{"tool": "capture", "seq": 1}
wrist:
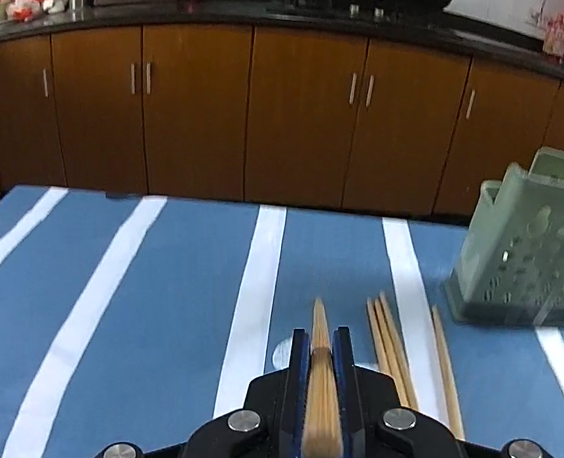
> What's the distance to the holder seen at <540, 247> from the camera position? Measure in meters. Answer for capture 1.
Somewhere near 0.255m.
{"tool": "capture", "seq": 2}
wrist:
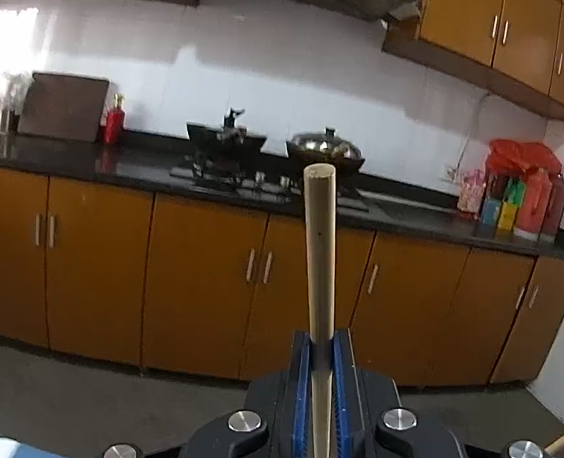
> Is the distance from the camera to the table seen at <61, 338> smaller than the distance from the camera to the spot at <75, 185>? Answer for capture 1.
yes
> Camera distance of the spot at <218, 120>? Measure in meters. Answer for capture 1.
Roughly 1.353m.
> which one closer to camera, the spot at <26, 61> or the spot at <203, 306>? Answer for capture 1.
The spot at <203, 306>, it seems.
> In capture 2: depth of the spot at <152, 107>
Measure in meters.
Roughly 1.669m from the viewpoint.
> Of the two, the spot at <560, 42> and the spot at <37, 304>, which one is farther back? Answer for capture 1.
It would be the spot at <560, 42>.
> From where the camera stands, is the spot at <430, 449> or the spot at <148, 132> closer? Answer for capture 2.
The spot at <430, 449> is closer.
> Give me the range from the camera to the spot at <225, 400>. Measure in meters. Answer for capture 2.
About 1.401m from the camera.
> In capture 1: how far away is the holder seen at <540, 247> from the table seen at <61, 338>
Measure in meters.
My estimate is 0.359m.
